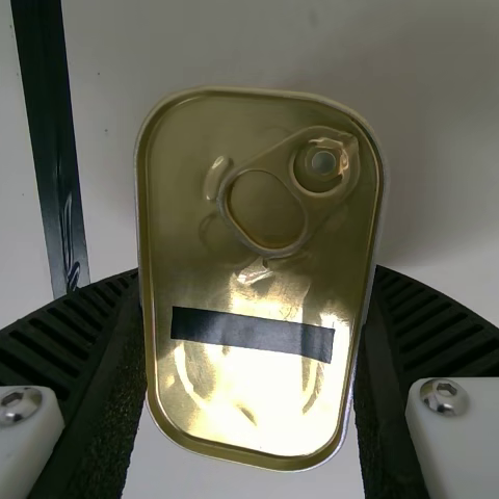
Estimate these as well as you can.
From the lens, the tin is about 9 cm away.
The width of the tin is 6 cm.
